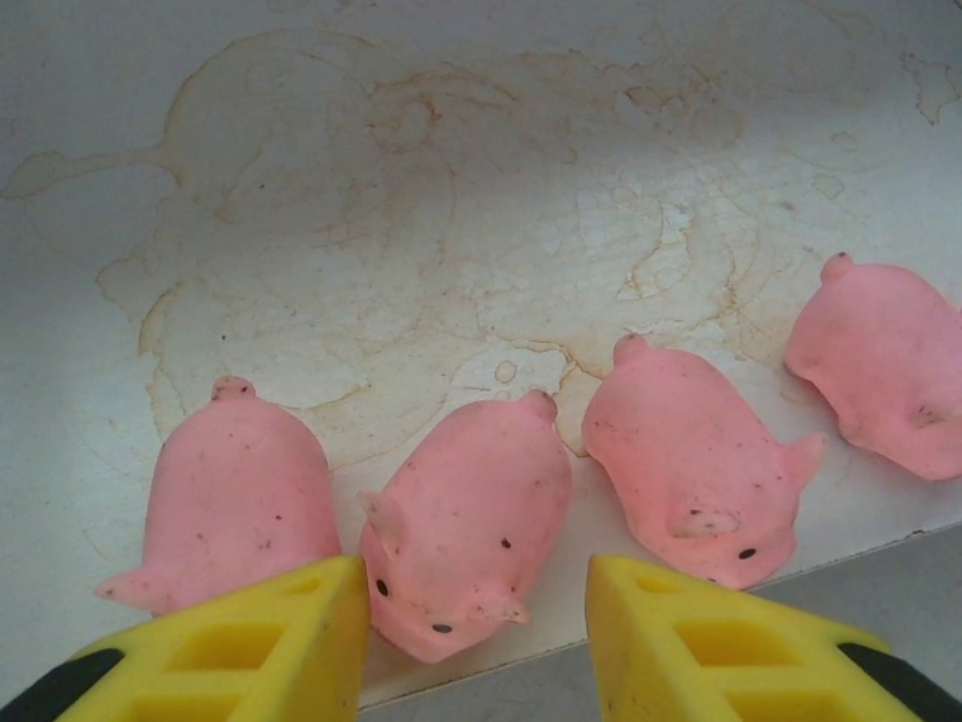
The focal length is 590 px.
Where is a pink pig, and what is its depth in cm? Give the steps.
Position in the image: (710, 488)
Edge pixels: (591, 402), (792, 528)
Apparent size = √((792 − 591)² + (528 − 402)²) = 237 px
Real size ≈ 4.0 cm
Depth = focal length × real size ÷ apparent size = 590 × 4.0 ÷ 237 = 10.0 cm
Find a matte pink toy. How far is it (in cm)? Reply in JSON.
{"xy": [242, 503], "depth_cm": 9.4}
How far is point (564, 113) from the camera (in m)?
0.16
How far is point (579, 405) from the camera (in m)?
0.13
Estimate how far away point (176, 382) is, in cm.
12.6
